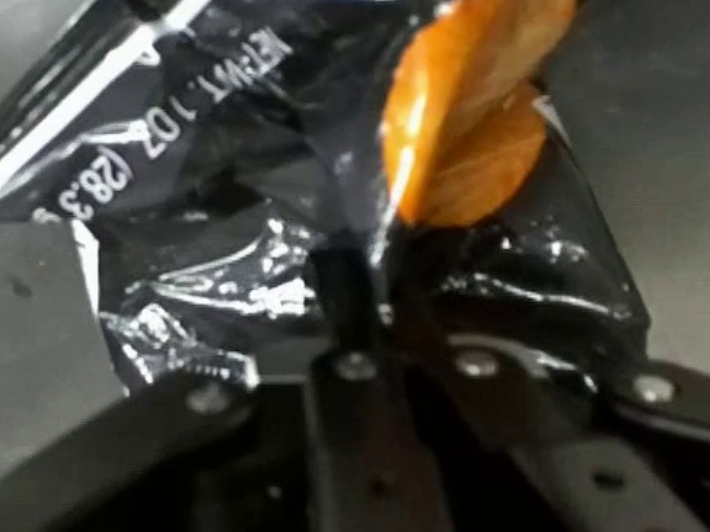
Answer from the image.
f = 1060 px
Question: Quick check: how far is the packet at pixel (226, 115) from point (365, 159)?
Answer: 1.9 cm

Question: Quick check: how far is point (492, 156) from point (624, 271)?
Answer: 2.5 cm

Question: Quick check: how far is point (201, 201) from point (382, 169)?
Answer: 2.7 cm

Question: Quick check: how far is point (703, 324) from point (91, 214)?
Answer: 13.3 cm

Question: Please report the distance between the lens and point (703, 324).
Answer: 22.7 cm

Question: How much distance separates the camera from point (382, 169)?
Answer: 13.9 cm

